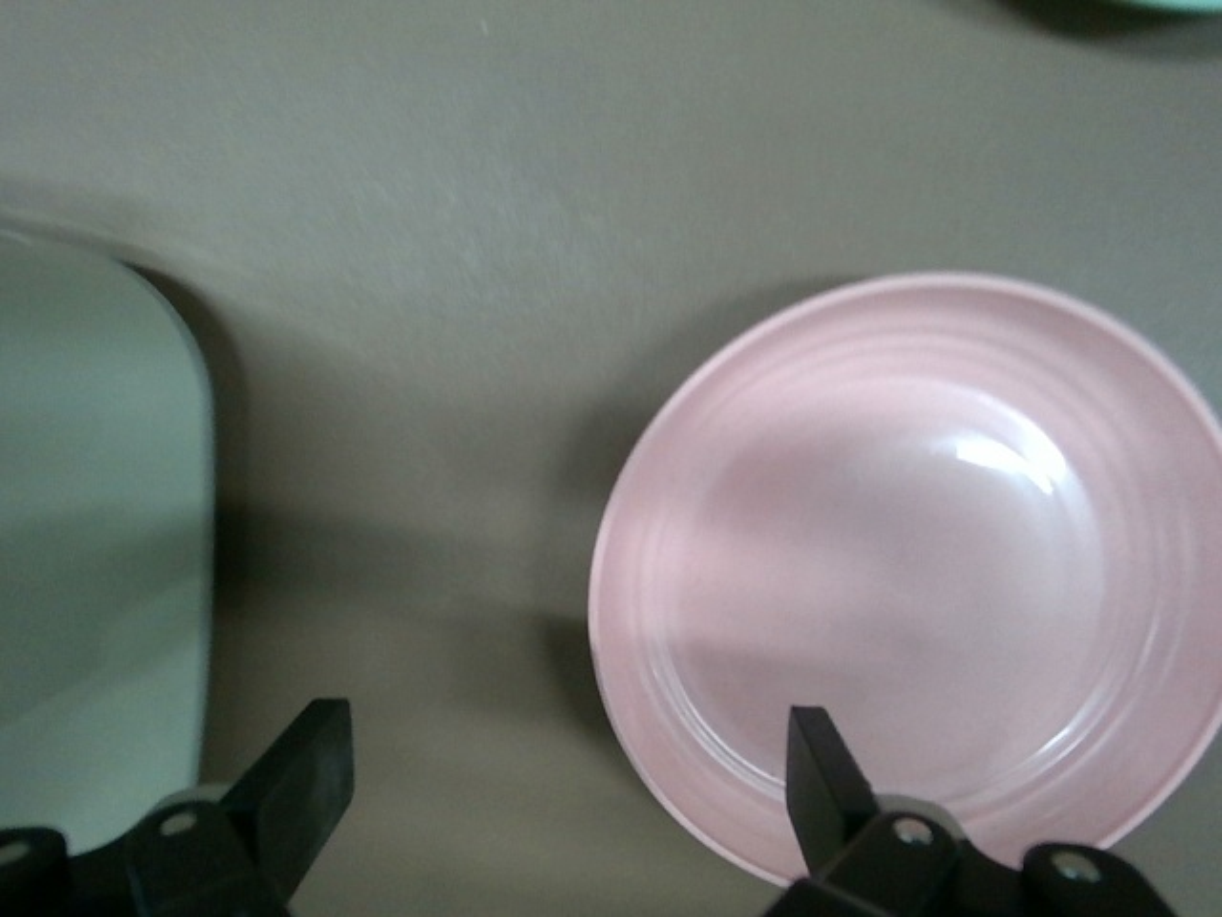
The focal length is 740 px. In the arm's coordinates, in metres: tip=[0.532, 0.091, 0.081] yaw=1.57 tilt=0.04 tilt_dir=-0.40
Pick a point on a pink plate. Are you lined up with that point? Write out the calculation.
Pink plate: at (923, 514)
Going straight down, the gripper lands at: (586, 646)
Error right in the image ~ 0.108 m
Error up in the image ~ 0.035 m
Image right, in the arm's axes = (cos(yaw), sin(yaw)) = (cos(1.57), sin(1.57)) = (0.001, 1.000)
Image up, in the arm's axes = (-sin(yaw), cos(yaw)) = (-1.000, 0.001)
Move = error right * image right + error up * image up = 0.108 * (0.001, 1.000) + 0.035 * (-1.000, 0.001) = (-0.035, 0.108) m
New position = tip + move = (0.532, 0.091) + (-0.035, 0.108) = (0.497, 0.199) m
Distance to move = sqrt((-0.035)**2 + 0.108**2) = 0.114 m
Lined up (within 0.02 m)? 0.114 >= 0.02, so no
